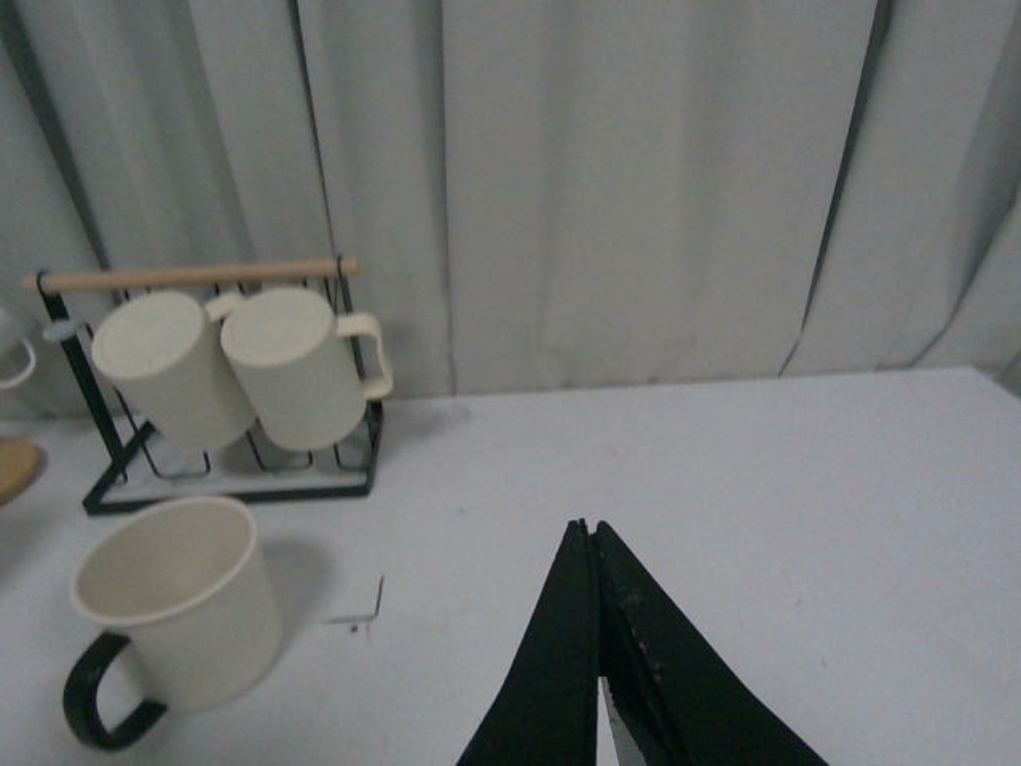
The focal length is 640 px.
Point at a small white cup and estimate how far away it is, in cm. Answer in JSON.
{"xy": [157, 350], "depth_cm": 41.1}
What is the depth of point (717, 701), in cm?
6.3
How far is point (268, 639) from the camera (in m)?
0.369
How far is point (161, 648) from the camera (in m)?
0.312
